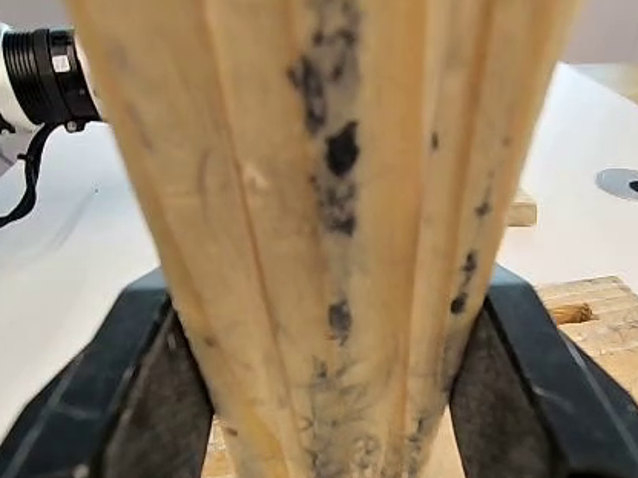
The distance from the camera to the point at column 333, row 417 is 3 inches.
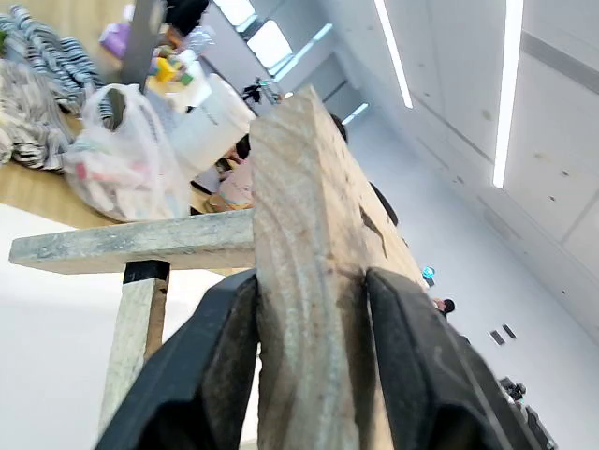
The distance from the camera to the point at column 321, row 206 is 4 inches.
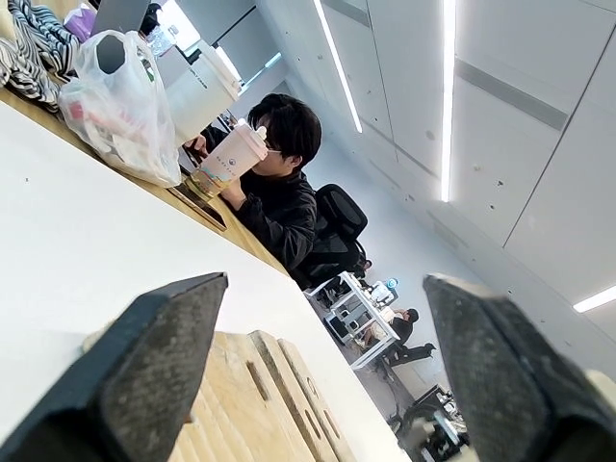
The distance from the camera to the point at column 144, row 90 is 16 inches.
